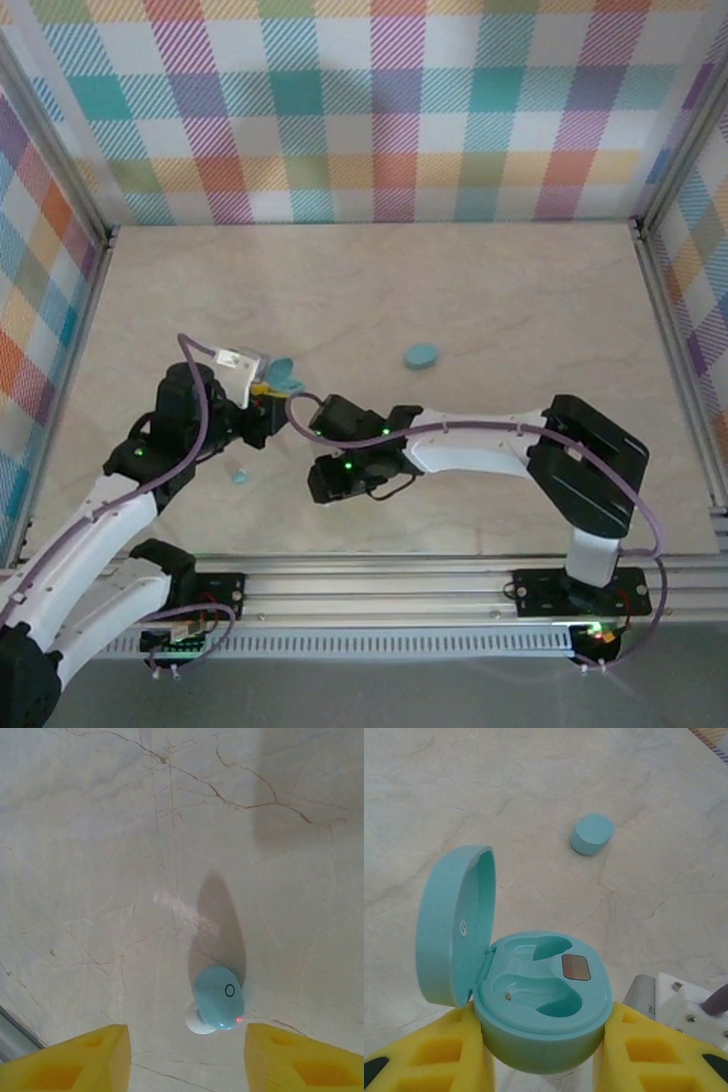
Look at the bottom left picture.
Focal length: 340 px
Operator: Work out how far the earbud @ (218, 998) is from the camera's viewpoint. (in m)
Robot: 0.108 m
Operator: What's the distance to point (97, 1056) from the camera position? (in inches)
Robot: 2.8 in
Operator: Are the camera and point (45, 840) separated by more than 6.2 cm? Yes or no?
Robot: Yes
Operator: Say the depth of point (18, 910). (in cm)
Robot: 15.9 cm
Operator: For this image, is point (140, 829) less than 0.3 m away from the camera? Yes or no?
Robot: Yes
